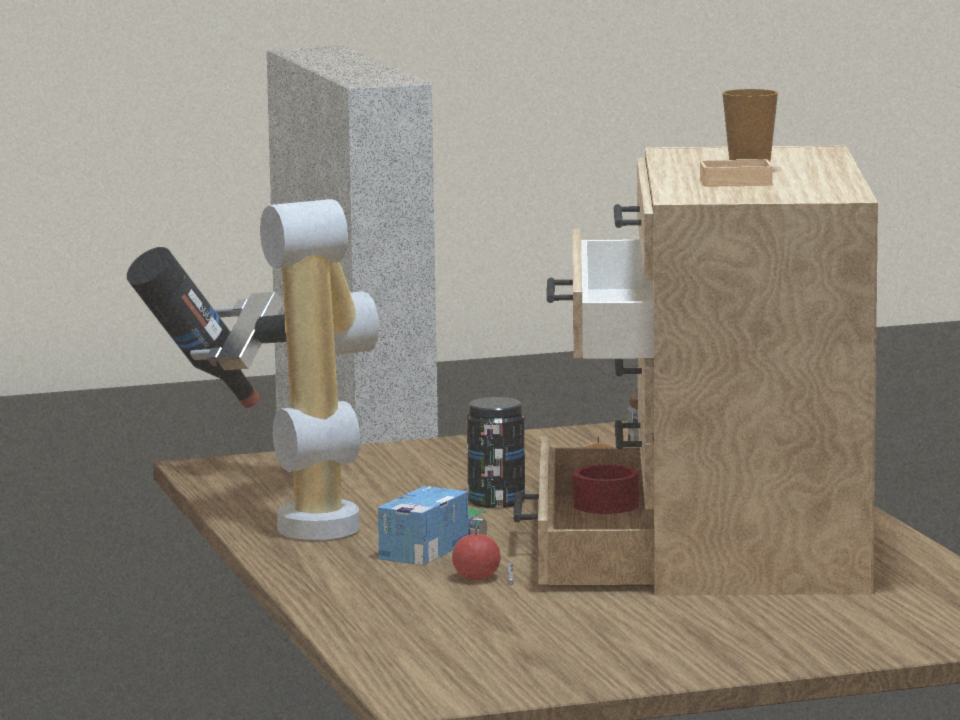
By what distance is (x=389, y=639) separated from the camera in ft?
13.237

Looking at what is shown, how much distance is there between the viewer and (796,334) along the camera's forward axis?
4.128 m

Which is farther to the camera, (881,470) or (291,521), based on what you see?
(881,470)

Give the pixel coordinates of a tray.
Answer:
(736,173)

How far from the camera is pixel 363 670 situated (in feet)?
12.838

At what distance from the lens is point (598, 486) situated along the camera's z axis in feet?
14.932

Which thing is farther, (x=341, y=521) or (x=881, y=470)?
(x=881, y=470)

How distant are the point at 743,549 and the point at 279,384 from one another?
360.7cm

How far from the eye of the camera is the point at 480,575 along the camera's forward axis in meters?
4.267

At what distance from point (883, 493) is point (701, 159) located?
3322mm

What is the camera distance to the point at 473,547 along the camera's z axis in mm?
4260

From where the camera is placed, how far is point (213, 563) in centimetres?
715.2

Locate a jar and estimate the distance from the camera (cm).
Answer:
(495, 451), 462.2 cm

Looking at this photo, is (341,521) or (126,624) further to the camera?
(126,624)

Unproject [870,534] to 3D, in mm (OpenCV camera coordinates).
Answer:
(504, 225, 4181)

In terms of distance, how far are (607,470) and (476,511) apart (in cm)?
19.6

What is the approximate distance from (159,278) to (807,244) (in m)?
1.085

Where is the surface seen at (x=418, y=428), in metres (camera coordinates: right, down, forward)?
(-0.134, 0.149, 7.070)

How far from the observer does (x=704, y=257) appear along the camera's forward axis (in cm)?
411.0
